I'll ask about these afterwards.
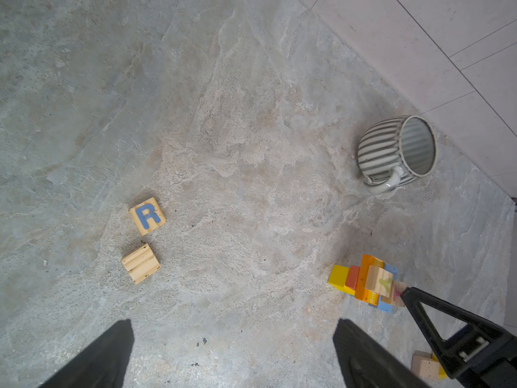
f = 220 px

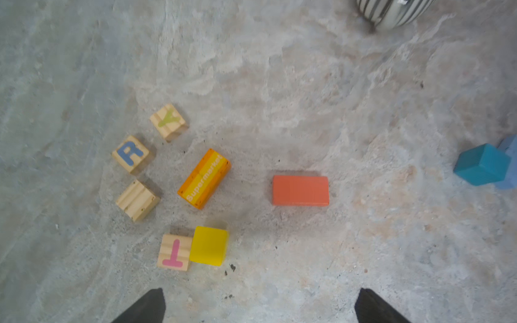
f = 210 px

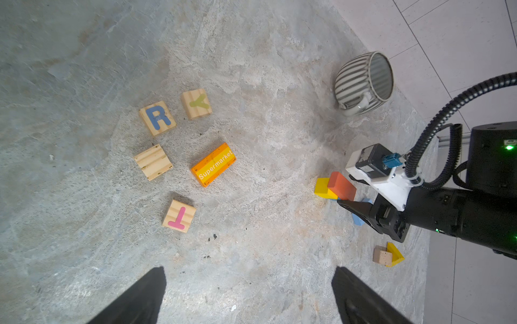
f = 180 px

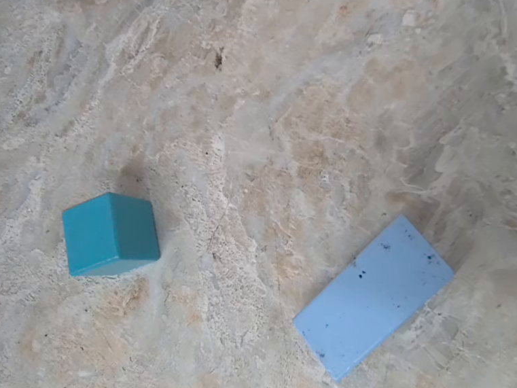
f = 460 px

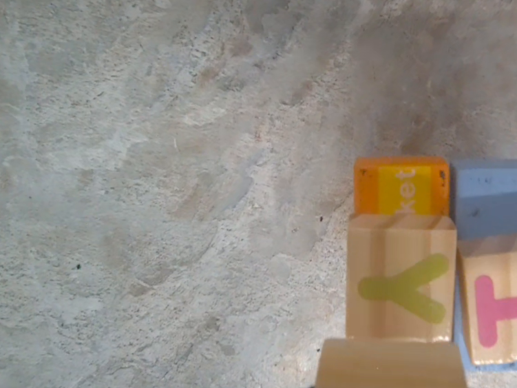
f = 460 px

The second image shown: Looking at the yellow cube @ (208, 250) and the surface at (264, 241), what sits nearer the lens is the yellow cube @ (208, 250).
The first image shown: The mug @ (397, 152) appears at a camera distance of 34 centimetres.
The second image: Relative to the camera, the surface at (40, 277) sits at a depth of 20 centimetres.
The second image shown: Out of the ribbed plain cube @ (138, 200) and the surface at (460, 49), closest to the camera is the ribbed plain cube @ (138, 200).
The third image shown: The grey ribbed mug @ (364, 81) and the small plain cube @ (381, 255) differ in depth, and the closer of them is the grey ribbed mug.
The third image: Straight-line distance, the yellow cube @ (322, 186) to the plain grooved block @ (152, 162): 28 centimetres.
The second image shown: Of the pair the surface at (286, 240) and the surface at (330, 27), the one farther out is the surface at (330, 27).
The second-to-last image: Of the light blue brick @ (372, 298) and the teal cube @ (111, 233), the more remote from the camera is the teal cube.
